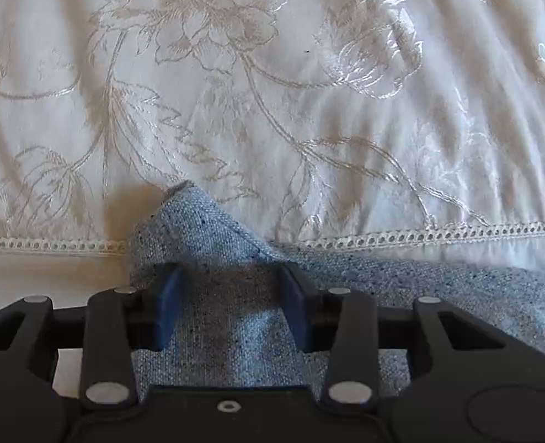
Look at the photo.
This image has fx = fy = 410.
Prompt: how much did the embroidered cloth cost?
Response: i can't tell its price from a photo.

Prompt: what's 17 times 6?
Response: it's 102

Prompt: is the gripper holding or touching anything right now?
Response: it looks like it has some blue-grey fabric between its fingers.

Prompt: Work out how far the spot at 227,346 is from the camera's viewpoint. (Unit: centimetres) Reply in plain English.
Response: I'd say 14.6 cm.

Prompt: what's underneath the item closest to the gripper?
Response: a pale cloth with embroidered flowers

